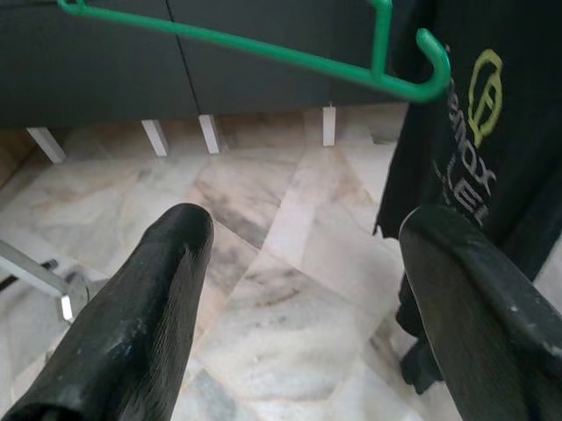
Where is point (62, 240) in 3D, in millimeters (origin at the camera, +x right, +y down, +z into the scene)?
(-637, 81, 1008)

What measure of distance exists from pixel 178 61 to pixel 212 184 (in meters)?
0.38

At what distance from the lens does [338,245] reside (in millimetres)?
918

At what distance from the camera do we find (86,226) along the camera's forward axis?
1.03 m

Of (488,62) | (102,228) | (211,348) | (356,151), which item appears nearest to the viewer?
(488,62)

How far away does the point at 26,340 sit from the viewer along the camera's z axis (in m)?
0.83

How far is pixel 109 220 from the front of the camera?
1042 mm

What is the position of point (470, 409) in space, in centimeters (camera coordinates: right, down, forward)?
(3.7, 3.9, 7.0)

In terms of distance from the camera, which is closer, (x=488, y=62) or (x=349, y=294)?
(x=488, y=62)

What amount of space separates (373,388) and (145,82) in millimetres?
897

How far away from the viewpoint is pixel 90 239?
39.44 inches

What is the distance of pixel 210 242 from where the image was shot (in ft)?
0.34

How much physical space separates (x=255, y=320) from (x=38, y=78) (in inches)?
32.59

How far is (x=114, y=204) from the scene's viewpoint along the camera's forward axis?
3.562ft

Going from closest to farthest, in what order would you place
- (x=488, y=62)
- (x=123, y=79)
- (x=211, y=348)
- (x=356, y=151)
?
1. (x=488, y=62)
2. (x=211, y=348)
3. (x=123, y=79)
4. (x=356, y=151)

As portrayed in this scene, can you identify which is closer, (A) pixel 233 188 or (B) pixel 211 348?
(B) pixel 211 348

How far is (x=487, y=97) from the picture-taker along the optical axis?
33.3 centimetres

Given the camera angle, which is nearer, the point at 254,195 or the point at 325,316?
the point at 325,316

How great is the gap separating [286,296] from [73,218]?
0.70 m

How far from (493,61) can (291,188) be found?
0.77 meters

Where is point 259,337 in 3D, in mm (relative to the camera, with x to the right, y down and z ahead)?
(-55, 277, 788)

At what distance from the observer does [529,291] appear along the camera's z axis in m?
0.06

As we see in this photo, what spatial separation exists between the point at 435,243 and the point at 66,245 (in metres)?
1.12
